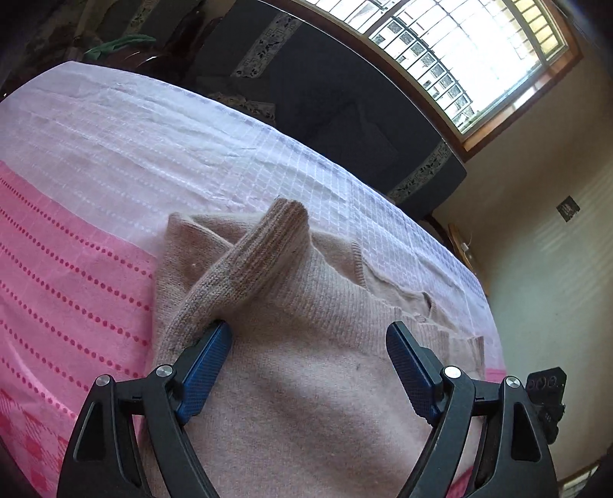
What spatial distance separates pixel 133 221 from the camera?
0.13 metres

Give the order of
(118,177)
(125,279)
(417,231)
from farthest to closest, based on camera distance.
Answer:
(417,231)
(118,177)
(125,279)

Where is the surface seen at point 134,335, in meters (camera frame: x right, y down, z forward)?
(-0.096, 0.043, 0.101)

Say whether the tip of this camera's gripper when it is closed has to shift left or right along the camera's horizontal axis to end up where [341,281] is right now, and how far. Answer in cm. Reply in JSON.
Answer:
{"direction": "right", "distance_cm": 2.8}

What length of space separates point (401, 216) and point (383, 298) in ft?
0.80

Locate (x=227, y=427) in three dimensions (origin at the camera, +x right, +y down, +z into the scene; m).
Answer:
(-0.040, 0.086, 0.092)

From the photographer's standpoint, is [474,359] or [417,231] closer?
[474,359]

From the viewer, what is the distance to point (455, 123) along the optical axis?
116.5 centimetres

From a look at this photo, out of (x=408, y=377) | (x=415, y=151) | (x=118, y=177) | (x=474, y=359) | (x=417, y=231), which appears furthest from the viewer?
(x=415, y=151)

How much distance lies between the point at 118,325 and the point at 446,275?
0.53 m

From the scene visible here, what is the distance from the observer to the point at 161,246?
136 millimetres

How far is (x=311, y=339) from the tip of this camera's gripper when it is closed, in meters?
0.02

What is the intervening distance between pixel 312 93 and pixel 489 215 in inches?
62.69

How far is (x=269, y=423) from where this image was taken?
0.10m

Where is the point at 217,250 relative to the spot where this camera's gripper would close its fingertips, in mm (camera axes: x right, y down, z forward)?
(-53, -40, 4)

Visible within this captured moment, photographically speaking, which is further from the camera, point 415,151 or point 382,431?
point 415,151

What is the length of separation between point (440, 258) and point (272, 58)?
980 millimetres

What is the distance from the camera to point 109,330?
0.09 meters

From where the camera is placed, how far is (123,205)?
0.13 m

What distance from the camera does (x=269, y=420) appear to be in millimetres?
105

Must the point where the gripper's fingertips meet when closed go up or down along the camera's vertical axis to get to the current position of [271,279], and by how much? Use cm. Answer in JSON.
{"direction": "up", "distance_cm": 2.3}

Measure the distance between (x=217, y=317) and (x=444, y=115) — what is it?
1.56m

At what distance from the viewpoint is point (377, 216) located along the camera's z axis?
14.01 inches

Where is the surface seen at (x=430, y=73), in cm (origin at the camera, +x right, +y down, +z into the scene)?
(76.4, -114.5, 96.4)

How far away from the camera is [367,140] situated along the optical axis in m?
0.91

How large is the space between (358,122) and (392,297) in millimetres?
882

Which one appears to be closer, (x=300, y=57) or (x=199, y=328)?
(x=199, y=328)
